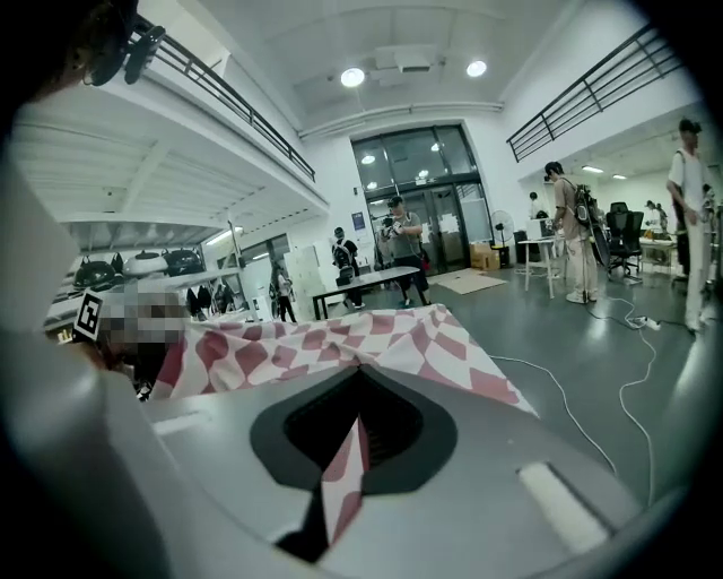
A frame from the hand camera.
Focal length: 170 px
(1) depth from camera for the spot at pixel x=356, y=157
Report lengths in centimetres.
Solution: Close to 435.9 centimetres.
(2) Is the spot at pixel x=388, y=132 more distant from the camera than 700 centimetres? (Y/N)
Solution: N
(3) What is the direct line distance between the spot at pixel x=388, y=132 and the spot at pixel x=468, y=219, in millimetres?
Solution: approx 3474 millimetres
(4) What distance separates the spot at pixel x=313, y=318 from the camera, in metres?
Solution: It's about 3.937 metres away.
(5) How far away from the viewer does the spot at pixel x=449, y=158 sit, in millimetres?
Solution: Roughly 4074 millimetres from the viewpoint.
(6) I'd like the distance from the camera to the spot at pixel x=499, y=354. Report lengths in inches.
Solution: About 44.4 inches.
